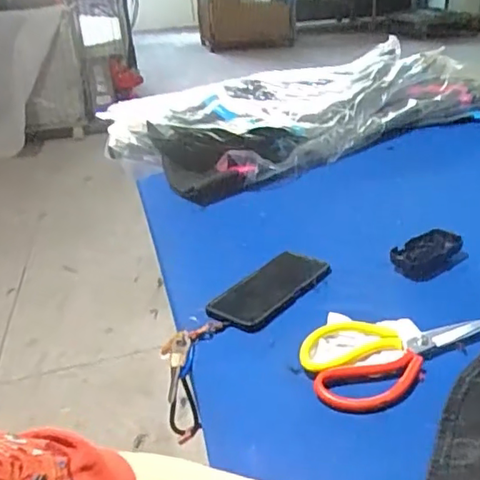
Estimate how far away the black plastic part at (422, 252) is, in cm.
76.0
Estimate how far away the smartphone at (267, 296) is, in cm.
70.8
